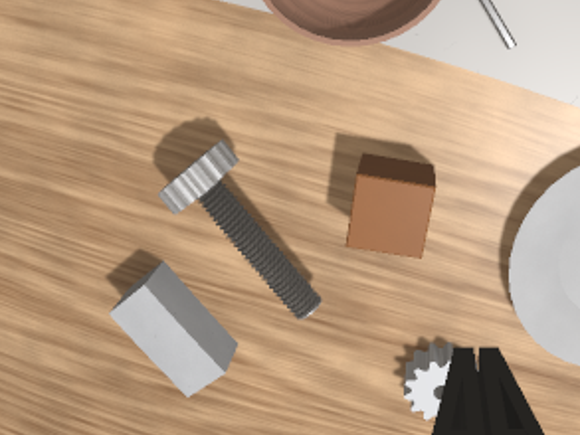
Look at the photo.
The range from the camera to the cube located at (390, 206) is 13.2 in.
The cube located at (390, 206) and the bolt located at (240, 226) are 3.4 in apart.
Of pixel (347, 263) and pixel (438, 10), the camera is closer to pixel (438, 10).
The distance from the camera to the bolt located at (240, 226) comes out to 14.5 in.
The z-distance from the camera to pixel (531, 230) is 14.0 in.
Looking at pixel (379, 380) and pixel (545, 97), the one further back is pixel (379, 380).
The straight-line distance between pixel (379, 380) and pixel (531, 230) is 5.8 in.
Measured from the camera, pixel (345, 323) is 16.3 in away.
